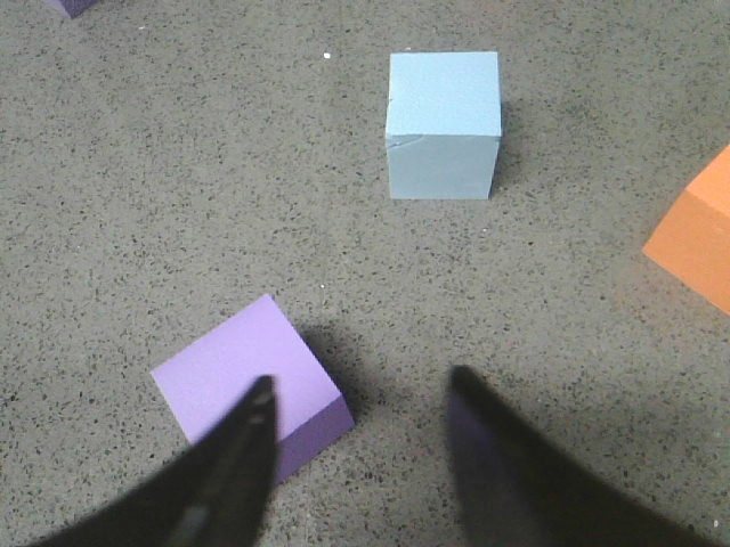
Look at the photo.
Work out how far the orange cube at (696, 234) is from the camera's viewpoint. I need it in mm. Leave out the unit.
278
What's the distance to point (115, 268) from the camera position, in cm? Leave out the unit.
33.9
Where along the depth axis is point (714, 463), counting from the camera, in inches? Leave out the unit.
10.4
